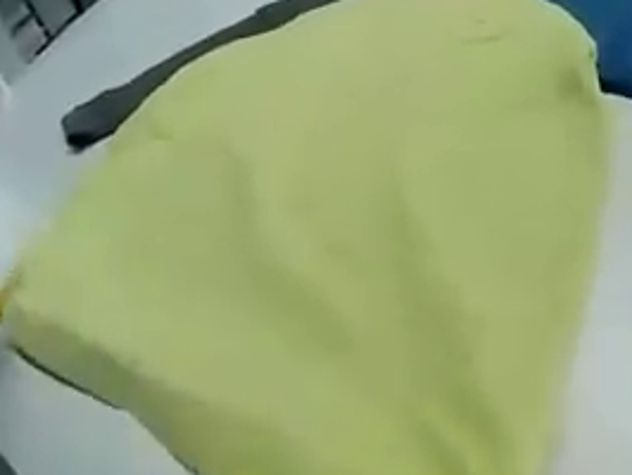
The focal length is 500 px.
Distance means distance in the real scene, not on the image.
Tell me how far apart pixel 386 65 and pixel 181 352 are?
19.8cm

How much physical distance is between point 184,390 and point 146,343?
38 millimetres

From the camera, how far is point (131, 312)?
0.233 m

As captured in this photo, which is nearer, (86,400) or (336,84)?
(86,400)

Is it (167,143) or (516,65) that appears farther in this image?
(167,143)

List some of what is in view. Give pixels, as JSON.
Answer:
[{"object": "grey sleeve", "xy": [188, 58]}]

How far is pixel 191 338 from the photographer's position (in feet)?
0.679

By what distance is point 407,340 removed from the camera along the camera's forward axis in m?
0.164

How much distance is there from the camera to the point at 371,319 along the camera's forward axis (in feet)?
0.579

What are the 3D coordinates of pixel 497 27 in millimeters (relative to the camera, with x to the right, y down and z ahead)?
(100, -135, 278)

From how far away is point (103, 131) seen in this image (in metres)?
0.464

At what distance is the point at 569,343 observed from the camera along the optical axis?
0.459 ft

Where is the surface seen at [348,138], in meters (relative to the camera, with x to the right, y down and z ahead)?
(0.014, -0.050, 0.254)

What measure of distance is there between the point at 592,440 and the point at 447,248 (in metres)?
0.089

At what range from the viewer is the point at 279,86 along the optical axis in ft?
1.063

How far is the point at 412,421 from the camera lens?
0.145m

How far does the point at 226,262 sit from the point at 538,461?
0.156 metres

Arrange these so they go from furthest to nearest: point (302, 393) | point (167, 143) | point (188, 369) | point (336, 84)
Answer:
point (167, 143)
point (336, 84)
point (188, 369)
point (302, 393)
